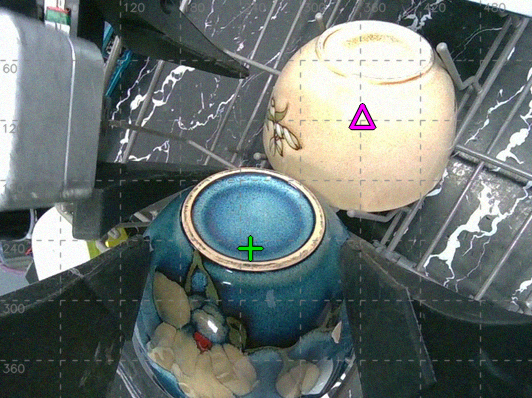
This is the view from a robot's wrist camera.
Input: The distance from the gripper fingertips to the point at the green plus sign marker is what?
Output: 1.1 cm.
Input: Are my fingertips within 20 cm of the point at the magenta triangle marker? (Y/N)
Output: Y.
